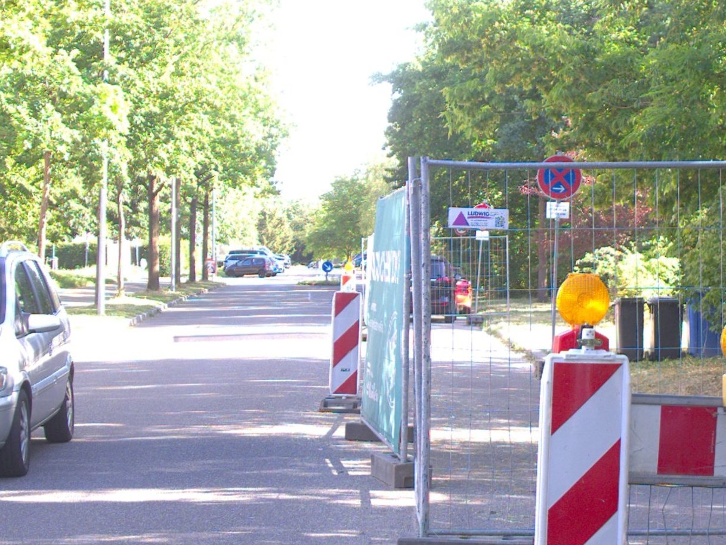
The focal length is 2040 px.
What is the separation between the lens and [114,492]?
13346mm

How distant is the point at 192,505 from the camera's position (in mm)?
12587

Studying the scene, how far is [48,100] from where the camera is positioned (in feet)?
147

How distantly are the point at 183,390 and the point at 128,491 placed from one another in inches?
397

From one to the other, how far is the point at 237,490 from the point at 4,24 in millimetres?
21680

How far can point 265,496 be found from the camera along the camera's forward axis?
12.9m

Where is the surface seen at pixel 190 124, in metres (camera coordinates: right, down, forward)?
(-5.43, -4.63, 64.45)

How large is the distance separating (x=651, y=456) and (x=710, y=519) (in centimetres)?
549

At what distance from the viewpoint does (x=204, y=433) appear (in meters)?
17.7

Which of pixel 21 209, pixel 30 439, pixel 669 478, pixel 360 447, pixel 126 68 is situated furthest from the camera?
pixel 21 209

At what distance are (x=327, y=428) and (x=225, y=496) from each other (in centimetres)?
527

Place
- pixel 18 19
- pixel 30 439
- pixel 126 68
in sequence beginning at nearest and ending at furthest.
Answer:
1. pixel 30 439
2. pixel 18 19
3. pixel 126 68

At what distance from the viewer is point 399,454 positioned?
1587 cm

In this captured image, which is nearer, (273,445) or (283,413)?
(273,445)

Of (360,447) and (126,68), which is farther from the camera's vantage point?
(126,68)

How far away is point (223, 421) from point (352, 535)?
7.90m

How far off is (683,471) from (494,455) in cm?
908

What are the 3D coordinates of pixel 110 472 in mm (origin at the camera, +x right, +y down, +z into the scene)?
(-1815, 1424, 14678)

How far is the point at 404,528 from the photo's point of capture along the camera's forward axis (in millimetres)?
11578

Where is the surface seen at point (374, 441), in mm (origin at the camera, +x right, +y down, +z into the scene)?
(100, 1383, 16881)

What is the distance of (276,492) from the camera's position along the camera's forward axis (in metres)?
13.3

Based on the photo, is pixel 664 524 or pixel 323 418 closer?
pixel 664 524

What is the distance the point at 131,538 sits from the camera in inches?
438
